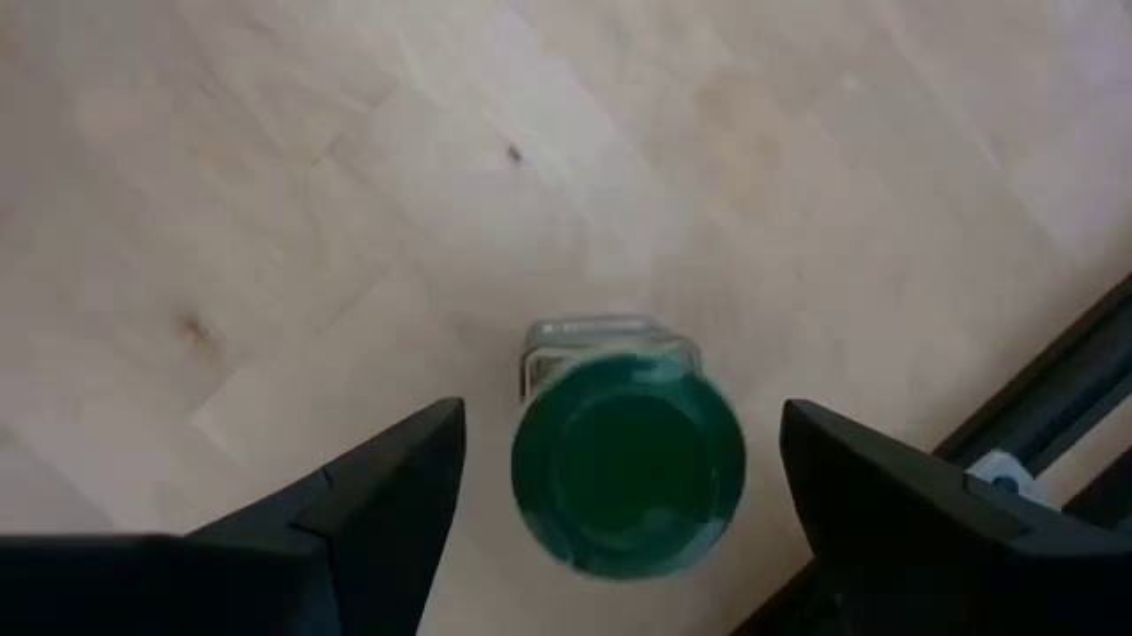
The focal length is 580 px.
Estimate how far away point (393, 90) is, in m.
0.20
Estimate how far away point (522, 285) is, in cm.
21.0
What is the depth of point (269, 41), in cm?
20.1
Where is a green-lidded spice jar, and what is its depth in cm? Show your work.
Location: (630, 463)
Edges: (512, 447), (743, 447)
Size in pixels = 743 - 512 = 231 px
True size ≈ 4.1 cm
Depth = focal length · true size / size in pixels = 580 · 4.1 / 231 = 10.3 cm
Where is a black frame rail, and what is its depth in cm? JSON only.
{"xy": [1062, 398], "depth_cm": 20.6}
